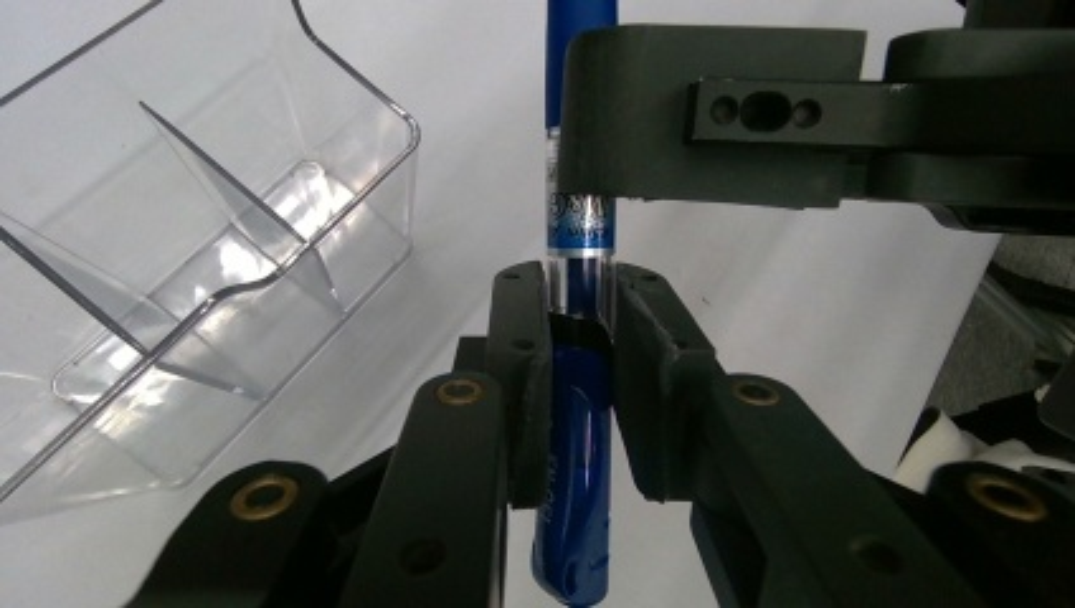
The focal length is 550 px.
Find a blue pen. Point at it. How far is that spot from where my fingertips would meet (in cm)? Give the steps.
Where the fingertips would meet: at (587, 335), depth ≈ 11.2 cm
Blue pen: at (569, 561), depth ≈ 10.1 cm
Ahead = object depth − fingertip depth = 10.1 − 11.2 = -1.1 cm
Right of the fingertips ≈ -0.4 cm
Down from the fingertips ≈ 4.1 cm
Total distance = √(ahead² + right² + down²) = √((-1.1)² + (-0.4)² + 4.1²) = 4.3 cm
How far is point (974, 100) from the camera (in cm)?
8.0
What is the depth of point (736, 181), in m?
0.09
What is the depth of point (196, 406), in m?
0.14
